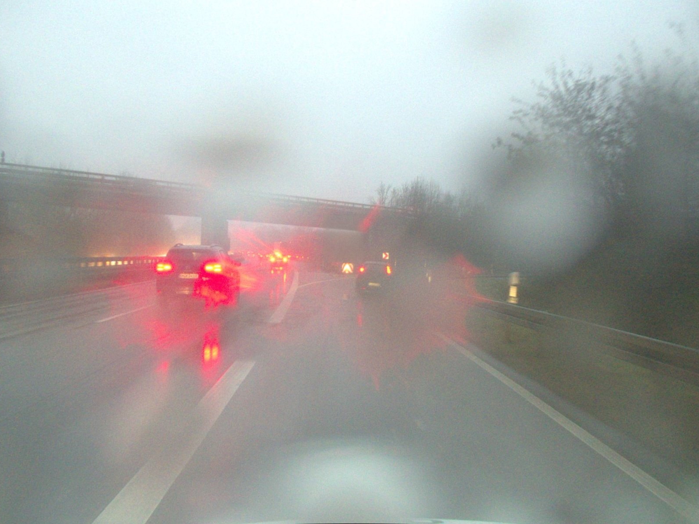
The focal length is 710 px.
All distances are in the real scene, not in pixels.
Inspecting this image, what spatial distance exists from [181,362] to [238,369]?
8.22 meters

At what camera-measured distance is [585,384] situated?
8.54 meters

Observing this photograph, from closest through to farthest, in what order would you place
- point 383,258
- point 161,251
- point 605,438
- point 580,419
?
point 605,438 < point 580,419 < point 161,251 < point 383,258

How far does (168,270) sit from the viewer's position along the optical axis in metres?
17.0

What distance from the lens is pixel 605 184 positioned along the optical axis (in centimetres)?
2682

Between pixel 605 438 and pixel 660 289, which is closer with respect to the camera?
pixel 605 438

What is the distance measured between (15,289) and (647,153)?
22.3m

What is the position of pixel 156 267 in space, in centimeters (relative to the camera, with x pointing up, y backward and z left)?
(-11, -1721, 471)

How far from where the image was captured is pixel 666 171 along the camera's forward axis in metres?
28.8

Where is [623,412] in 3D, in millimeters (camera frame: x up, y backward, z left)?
(-1411, -6928, -2686)

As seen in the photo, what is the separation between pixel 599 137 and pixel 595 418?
2260 cm

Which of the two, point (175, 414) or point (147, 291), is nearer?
point (175, 414)

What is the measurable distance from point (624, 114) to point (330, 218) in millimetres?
52323

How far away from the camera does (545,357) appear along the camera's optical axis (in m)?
10.9

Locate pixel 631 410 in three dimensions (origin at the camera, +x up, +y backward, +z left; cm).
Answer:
(-143, -714, -285)

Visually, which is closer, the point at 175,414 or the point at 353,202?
the point at 175,414

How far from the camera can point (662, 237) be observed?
23.3 meters

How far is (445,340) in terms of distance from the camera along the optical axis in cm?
1349

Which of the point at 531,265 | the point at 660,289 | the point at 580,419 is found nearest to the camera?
the point at 580,419

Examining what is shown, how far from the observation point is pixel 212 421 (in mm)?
6496

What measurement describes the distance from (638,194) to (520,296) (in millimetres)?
14560

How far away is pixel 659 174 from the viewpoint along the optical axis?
94.3 ft

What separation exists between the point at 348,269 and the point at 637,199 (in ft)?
91.9
